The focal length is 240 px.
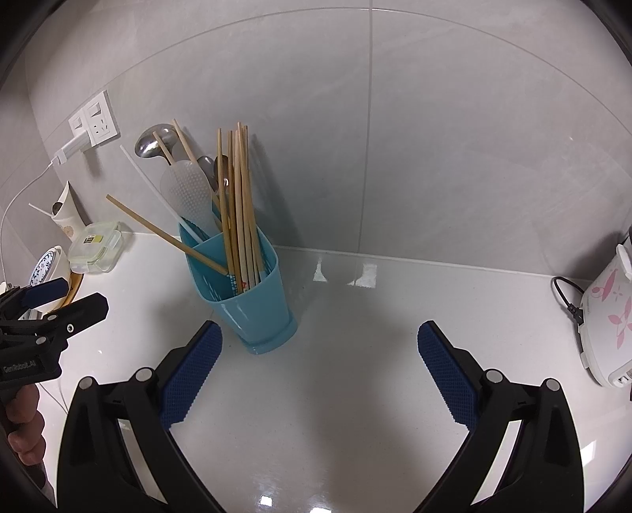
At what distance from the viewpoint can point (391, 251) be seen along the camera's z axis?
0.368 m

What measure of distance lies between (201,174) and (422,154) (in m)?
0.249

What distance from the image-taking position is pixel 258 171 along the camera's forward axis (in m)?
0.296

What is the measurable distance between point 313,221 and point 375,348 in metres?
0.195

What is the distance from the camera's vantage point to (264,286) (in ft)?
0.666

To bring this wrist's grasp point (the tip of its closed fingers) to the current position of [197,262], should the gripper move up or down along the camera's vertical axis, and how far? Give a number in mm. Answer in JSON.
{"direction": "up", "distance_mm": 31}

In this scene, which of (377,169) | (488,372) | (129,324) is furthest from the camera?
(129,324)

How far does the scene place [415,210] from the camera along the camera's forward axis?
0.300 m

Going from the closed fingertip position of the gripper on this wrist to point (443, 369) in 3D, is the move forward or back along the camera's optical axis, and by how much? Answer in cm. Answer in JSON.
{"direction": "back", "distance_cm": 4.6}

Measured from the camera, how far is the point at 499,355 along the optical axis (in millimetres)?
257

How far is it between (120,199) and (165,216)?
13.7 centimetres

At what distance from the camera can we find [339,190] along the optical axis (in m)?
0.300

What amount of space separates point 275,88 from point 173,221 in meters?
0.324

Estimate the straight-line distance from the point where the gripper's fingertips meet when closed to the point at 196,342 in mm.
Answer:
68

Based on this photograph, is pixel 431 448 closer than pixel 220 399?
Yes

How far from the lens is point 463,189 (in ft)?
0.848

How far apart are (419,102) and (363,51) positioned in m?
0.076

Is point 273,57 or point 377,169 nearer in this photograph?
point 273,57

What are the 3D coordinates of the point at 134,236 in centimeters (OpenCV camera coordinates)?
(-44.7, -4.9, 45.2)

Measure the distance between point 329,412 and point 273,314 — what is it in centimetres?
13.1

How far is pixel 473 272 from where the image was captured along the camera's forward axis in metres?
0.351

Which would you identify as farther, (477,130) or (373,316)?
(373,316)

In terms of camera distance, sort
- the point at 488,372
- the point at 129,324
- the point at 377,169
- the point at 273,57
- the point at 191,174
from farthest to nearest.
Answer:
1. the point at 129,324
2. the point at 377,169
3. the point at 191,174
4. the point at 273,57
5. the point at 488,372

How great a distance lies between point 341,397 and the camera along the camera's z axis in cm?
24.9

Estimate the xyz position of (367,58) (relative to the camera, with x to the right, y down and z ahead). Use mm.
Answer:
(43, -189, 171)

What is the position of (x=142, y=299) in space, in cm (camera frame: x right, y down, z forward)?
(-31.9, 7.5, 34.1)

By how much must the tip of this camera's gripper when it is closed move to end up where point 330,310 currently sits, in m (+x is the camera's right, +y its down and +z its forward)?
(0.010, 0.036, 0.196)
